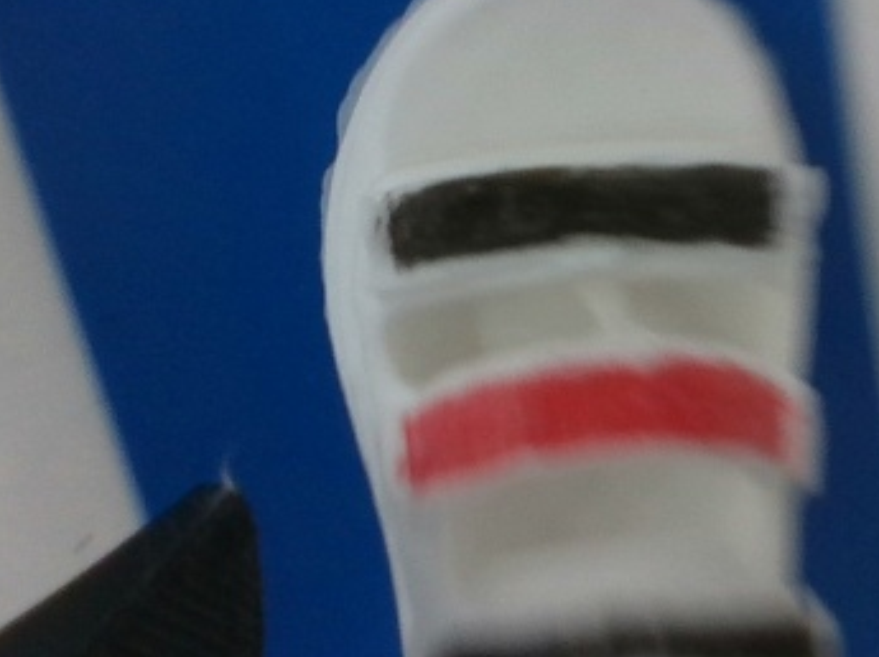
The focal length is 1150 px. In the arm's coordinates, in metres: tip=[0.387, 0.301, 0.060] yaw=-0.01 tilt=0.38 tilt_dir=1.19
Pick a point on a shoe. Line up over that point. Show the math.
Shoe: pixel (587, 416)
Where the gripper would land: (602, 578)
Offset right in the image ≈ -0.002 m
Offset up in the image ≈ 0.017 m
Image right, in the arm's axes = (cos(yaw), sin(yaw)) = (cos(-0.01), sin(-0.01)) = (1.000, -0.010)
Image up, in the arm's axes = (-sin(yaw), cos(yaw)) = (0.010, 1.000)
Move = offset right * image right + offset up * image up = -0.002 * (1.000, -0.010) + 0.017 * (0.010, 1.000) = (-0.002, 0.017) m
New position = tip + move = (0.387, 0.301) + (-0.002, 0.017) = (0.385, 0.318) m
Distance to move = sqrt((-0.002)^2 + 0.017^2) = 0.017 m
Lined up before moving (within 0.02 m)? 0.017 < 0.02, so yes
